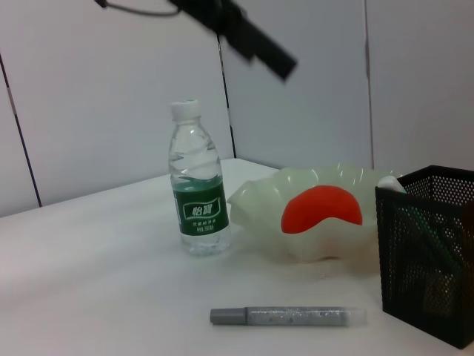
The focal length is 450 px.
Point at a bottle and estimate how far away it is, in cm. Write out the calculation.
Location: (195, 162)
Edge pixels: (185, 101), (207, 254)
Size in the image = √((207 − 185)² + (254 − 101)²) = 155 px
Actual size ≈ 17.6 cm
Distance = focal length × actual size / size in the image = 450 × 17.6 / 155 = 51.1 cm
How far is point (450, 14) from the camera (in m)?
0.491
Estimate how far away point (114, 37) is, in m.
0.816
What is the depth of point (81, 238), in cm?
63.7
